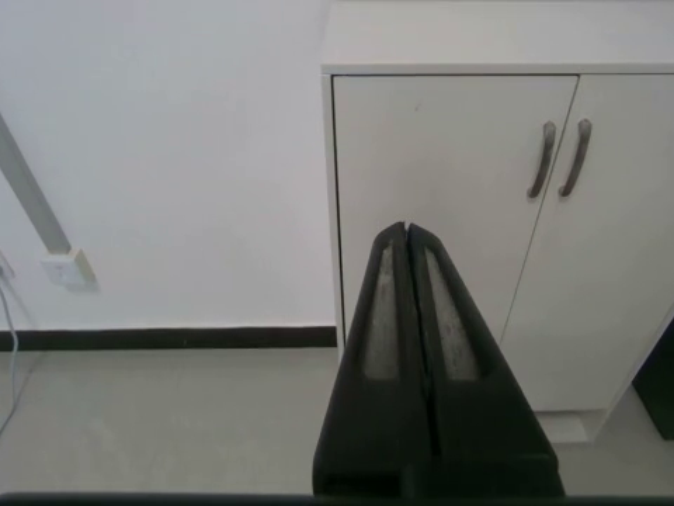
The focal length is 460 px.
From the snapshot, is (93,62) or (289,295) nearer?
(93,62)

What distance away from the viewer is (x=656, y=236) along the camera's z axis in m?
0.577

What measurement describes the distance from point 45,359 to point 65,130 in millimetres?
646

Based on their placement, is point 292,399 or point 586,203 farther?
point 292,399

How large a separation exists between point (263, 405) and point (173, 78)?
0.698 metres

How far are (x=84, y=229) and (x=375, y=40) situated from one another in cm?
72.9

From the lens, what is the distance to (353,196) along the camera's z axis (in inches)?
21.15

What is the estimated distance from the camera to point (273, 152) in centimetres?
83.0

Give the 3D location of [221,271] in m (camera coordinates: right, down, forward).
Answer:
(-0.249, 0.040, 1.021)

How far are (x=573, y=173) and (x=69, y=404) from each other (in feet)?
3.750

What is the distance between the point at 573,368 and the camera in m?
0.770

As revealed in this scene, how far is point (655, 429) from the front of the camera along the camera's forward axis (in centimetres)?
96.3

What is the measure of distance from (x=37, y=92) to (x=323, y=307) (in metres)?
0.666

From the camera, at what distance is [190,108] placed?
0.785 meters

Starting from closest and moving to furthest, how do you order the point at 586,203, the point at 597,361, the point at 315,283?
the point at 586,203
the point at 597,361
the point at 315,283

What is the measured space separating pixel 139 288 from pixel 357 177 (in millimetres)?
727

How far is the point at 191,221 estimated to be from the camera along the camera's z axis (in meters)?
0.934

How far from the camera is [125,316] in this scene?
112.3 centimetres

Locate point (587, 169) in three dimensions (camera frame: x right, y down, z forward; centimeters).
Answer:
(29.0, -9.7, 51.6)

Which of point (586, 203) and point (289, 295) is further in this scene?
point (289, 295)

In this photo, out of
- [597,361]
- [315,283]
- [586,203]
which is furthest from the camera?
[315,283]

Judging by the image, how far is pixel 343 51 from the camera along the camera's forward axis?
473 millimetres

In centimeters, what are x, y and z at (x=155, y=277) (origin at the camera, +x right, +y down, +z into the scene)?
(-39.4, 5.3, 103.5)
